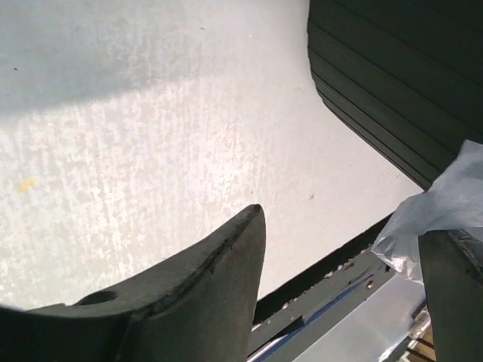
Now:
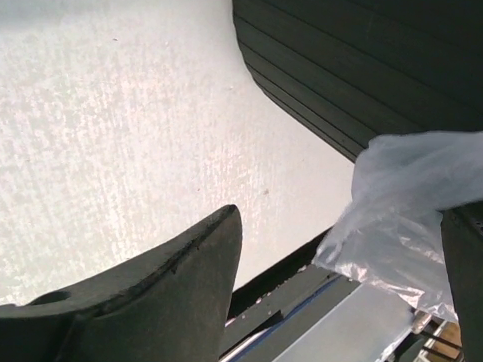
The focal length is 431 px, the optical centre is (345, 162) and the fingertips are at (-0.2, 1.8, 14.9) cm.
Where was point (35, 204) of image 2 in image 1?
[96, 203]
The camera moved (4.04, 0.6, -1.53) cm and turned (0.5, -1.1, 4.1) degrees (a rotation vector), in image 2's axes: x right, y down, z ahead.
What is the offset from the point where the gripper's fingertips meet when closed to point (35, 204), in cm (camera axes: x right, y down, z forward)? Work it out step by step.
Same point in image 1: (96, 203)
Lens distortion: small
With the camera's turn undone = (96, 203) rotated by (-0.5, 1.1, -4.1) degrees = (110, 224)
Shift in x = 110 - 35 = 75 px
Pixels from centre = 110 - 345 = -235 px
Depth = (focal length × move right - pixels from centre × move ahead) / shift = (431 × 4.04 - (-235) × (-1.53)) / 75 = (1741.24 - 359.55) / 75 = 1381.69 / 75 = 18.4 cm
Right of the camera ≈ -13.4 cm
Down from the camera ≈ 1.8 cm
From the fingertips = (right, down, depth) - fingertips = (-13.4, 1.8, 18.4) - (-0.2, 1.8, 14.9) = (-13.2, 0.0, 3.5) cm
Between the fingers? no
